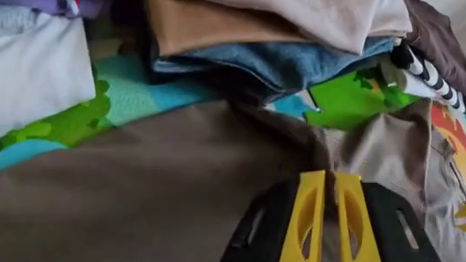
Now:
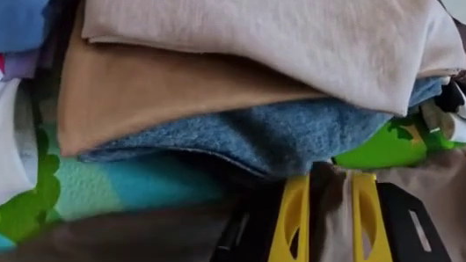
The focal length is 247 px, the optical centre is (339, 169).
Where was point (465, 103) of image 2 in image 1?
[415, 61]
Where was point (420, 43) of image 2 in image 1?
[371, 11]
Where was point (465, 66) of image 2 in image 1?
[409, 29]
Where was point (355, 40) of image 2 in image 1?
[329, 6]
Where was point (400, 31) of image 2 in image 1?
[358, 2]
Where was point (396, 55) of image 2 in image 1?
[355, 17]
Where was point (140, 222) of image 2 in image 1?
[178, 125]
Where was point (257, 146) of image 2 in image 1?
[272, 67]
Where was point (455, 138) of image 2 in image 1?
[408, 91]
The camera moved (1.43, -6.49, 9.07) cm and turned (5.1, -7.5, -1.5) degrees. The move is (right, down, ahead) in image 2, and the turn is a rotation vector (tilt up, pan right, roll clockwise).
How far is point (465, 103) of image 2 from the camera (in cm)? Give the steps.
Match in image 1: (415, 61)
Lens distortion: too large to triangulate
Estimated depth ≈ 34.8 cm
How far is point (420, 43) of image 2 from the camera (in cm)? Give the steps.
Match in image 1: (371, 11)
Lens distortion: too large to triangulate
Estimated depth ≈ 16.0 cm
